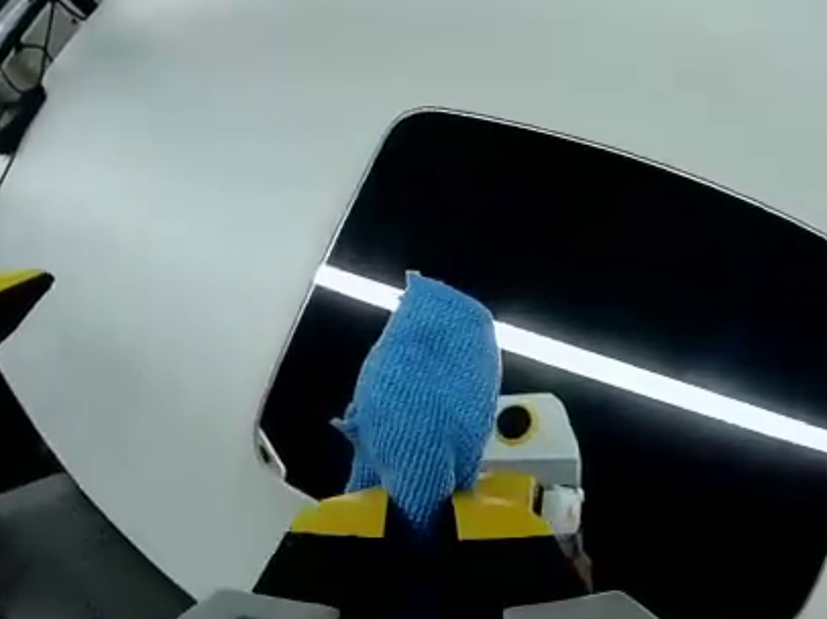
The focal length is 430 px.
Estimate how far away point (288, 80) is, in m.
0.215
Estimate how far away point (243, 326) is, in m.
0.174
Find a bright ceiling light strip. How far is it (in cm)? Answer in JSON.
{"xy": [520, 343], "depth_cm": 13.8}
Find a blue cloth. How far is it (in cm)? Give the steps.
Position in the image: (420, 416)
Endpoints: (358, 375), (490, 434)
Apparent span = sqrt((490 - 358)^2 + (434 - 375)^2) = 145 px
Real span ≈ 3.9 cm
Depth = focal length * real span / apparent span = 430 * 3.9 / 145 = 11.6 cm
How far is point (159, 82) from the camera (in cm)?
26.0
